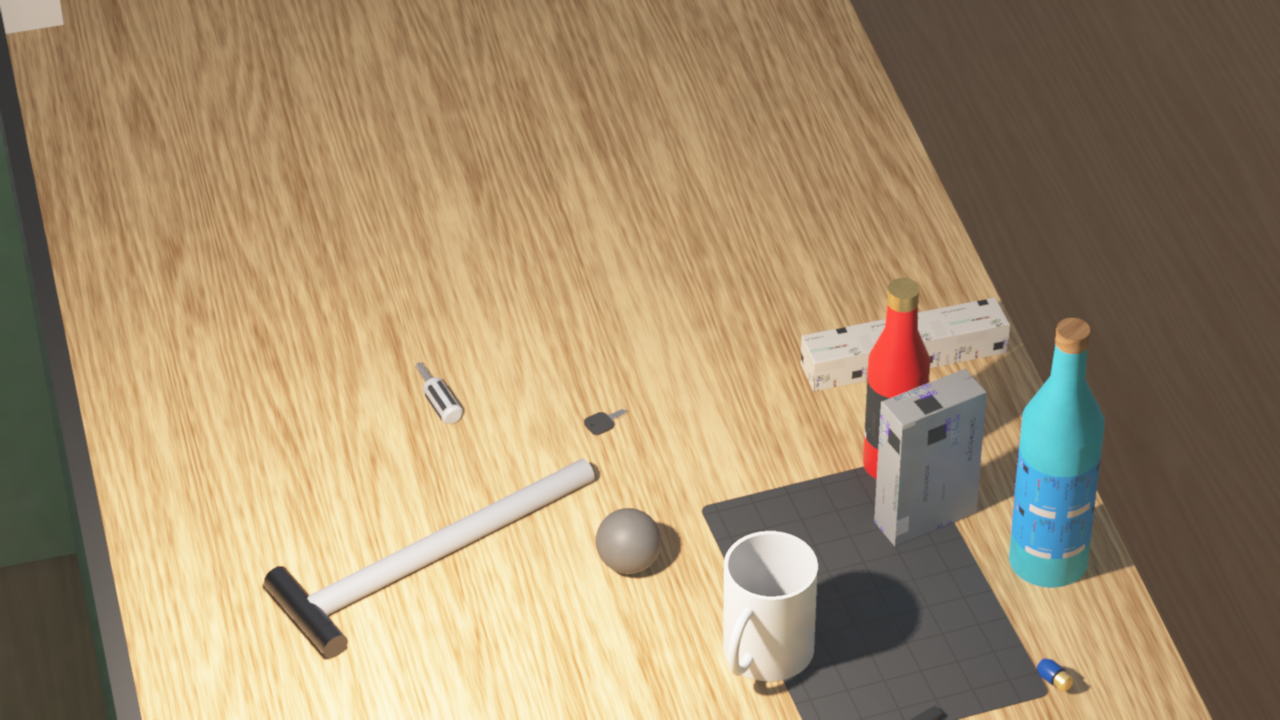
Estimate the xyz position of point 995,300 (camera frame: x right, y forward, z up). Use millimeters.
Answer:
(364, 3440, 61)

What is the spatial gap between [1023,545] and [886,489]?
5.56 inches

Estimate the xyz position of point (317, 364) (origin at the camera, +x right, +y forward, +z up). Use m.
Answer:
(-0.330, 3.438, -0.005)

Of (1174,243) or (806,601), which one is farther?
(1174,243)

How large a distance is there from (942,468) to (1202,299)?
5.465ft

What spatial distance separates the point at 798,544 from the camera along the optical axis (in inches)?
121.93

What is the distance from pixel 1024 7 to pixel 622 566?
2304 millimetres

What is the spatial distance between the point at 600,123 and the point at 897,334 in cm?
64.7

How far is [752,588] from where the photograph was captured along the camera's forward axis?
10.330ft

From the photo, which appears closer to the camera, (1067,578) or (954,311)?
(1067,578)

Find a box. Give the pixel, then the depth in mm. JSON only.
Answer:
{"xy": [929, 456], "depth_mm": 3181}

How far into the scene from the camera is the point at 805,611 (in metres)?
3.074

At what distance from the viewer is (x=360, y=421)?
11.079ft

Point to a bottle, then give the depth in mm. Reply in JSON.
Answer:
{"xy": [1058, 469], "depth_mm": 3095}

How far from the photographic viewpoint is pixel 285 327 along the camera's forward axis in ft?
11.415

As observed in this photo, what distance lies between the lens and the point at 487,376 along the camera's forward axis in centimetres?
342.3

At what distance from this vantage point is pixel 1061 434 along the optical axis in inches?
120.92

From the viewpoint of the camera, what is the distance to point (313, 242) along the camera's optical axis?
11.734 ft

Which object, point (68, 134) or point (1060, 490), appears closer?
point (1060, 490)
